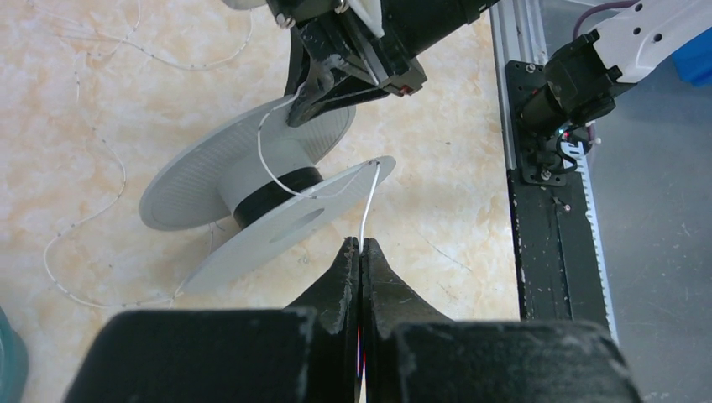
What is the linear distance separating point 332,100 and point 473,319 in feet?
1.047

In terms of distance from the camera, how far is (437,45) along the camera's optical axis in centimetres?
53.9

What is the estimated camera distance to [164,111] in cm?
41.7

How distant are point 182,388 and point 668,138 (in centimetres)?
76.7

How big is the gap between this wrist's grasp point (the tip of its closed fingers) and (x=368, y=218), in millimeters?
286

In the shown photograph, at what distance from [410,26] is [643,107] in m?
0.609

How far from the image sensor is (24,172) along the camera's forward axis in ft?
1.198

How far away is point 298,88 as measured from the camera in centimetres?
23.4

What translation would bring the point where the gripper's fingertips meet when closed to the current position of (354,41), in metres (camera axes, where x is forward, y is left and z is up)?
(0.020, 0.003, 0.094)

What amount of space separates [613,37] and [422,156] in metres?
0.237

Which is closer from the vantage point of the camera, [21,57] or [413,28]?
[413,28]

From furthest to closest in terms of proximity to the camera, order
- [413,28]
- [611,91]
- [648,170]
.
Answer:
[648,170], [611,91], [413,28]

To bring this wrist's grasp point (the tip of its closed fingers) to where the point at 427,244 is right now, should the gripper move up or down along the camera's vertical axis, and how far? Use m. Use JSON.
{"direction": "down", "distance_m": 0.033}

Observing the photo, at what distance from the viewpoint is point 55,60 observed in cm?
40.5

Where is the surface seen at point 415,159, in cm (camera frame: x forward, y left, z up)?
(47.3, -6.9, 5.4)

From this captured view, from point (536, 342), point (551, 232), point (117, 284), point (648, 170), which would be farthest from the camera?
point (648, 170)

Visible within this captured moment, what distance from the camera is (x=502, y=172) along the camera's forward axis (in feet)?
1.637

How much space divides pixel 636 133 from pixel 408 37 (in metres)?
0.571

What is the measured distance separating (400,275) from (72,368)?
330 mm

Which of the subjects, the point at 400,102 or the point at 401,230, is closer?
the point at 401,230

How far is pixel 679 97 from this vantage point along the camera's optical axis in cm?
61.9

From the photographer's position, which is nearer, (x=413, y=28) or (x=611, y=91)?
(x=413, y=28)

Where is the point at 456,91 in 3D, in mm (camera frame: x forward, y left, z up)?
(522, -136, 159)

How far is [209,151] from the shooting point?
241mm

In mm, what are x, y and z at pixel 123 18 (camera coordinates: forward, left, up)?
(438, 292, 224)

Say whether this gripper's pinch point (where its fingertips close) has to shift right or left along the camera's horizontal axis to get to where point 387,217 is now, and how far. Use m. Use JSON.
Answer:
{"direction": "right", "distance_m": 0.031}

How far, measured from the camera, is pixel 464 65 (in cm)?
54.0
